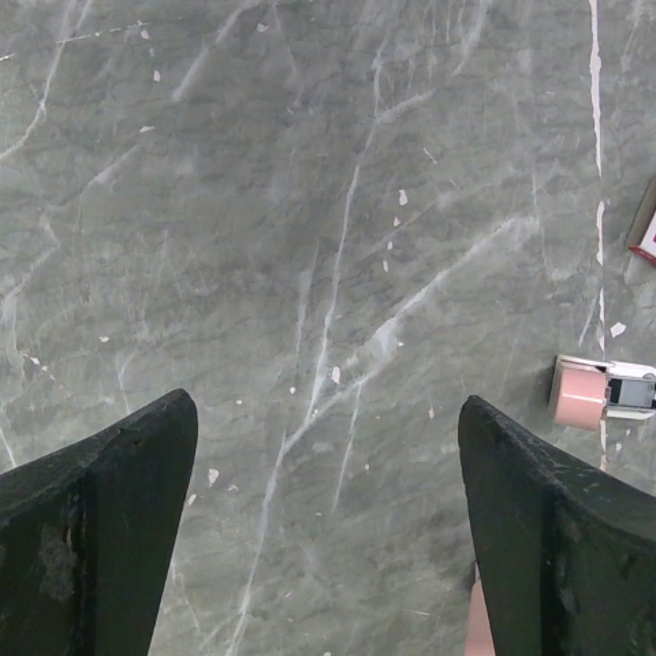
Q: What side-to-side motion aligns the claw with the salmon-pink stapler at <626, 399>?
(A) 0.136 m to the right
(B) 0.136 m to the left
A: A
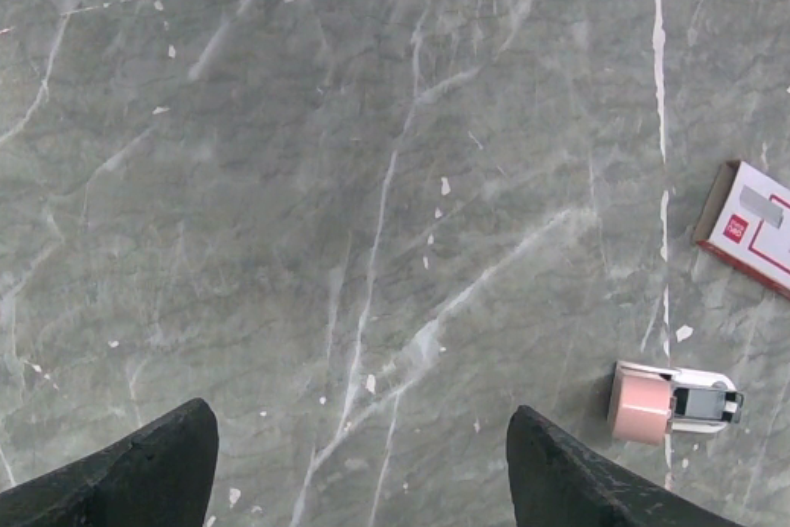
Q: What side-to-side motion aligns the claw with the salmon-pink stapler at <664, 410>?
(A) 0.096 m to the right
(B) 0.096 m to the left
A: A
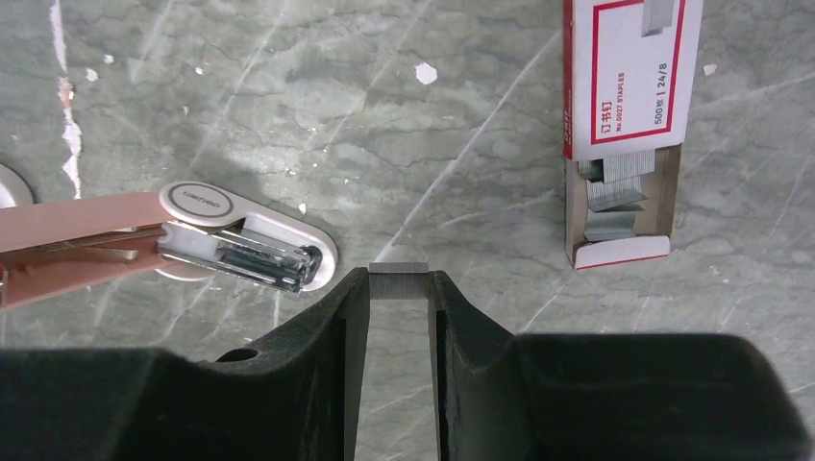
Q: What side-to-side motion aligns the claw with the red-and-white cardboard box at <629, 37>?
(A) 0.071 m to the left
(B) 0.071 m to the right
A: B
